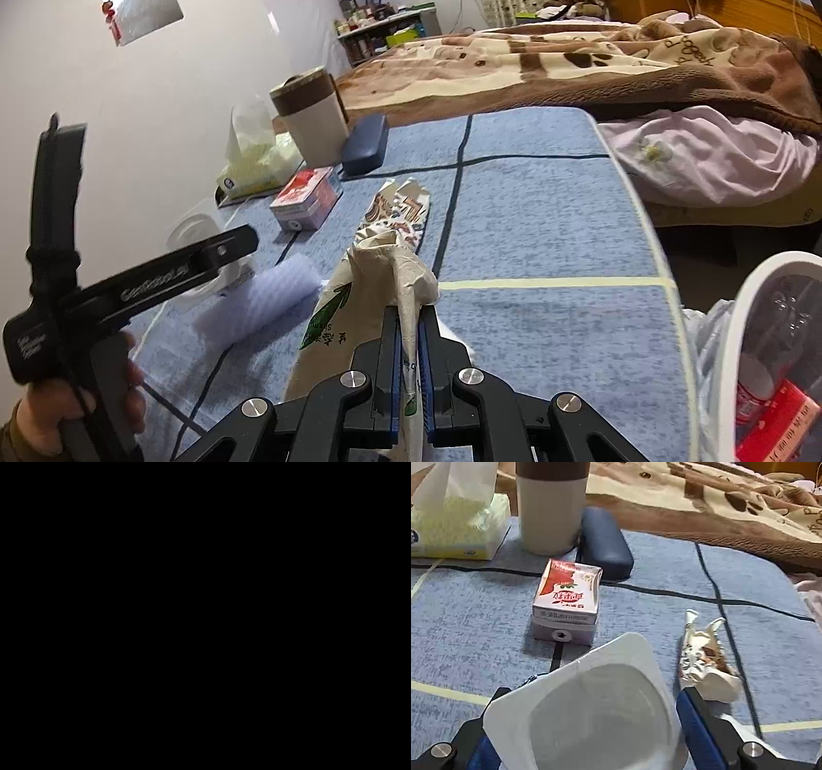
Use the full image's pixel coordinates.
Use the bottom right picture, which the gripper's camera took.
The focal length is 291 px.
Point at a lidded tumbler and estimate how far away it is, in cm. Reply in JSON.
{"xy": [552, 498], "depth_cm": 28.8}
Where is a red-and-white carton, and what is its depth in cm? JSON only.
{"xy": [569, 599], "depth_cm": 22.7}
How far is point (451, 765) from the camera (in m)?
0.069
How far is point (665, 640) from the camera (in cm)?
25.3
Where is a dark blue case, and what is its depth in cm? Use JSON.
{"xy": [604, 549], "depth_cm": 31.6}
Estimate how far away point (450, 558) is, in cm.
30.7
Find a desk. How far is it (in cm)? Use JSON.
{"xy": [422, 625], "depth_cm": 22.8}
